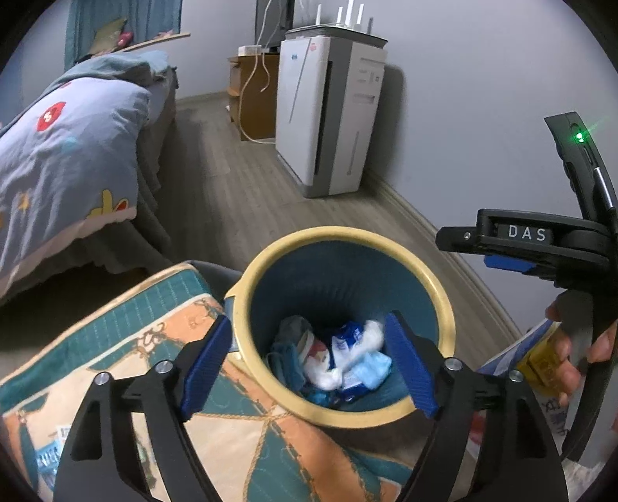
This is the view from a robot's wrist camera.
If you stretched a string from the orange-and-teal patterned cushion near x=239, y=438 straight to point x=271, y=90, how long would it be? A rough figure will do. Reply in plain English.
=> The actual distance between the orange-and-teal patterned cushion near x=239, y=438 and point x=271, y=90 is close to 132 cm.
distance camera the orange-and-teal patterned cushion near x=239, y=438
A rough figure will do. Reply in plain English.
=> The camera is separated from the orange-and-teal patterned cushion near x=239, y=438 by 17 cm.
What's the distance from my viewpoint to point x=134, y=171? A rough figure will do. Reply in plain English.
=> Along the camera's viewing axis, point x=134, y=171 is 29 cm out.
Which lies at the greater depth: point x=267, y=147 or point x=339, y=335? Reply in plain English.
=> For point x=267, y=147 versus point x=339, y=335, the deeper object is point x=267, y=147.
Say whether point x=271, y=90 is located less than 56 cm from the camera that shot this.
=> No.
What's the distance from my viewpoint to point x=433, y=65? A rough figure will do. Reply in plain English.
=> From where the picture was taken, point x=433, y=65 is about 47 cm away.
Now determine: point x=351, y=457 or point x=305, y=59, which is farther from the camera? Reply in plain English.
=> Of point x=351, y=457 and point x=305, y=59, the more distant from the viewpoint is point x=305, y=59.
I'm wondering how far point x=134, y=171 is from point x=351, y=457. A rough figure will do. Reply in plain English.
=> Straight-line distance, point x=351, y=457 to point x=134, y=171: 47 cm.
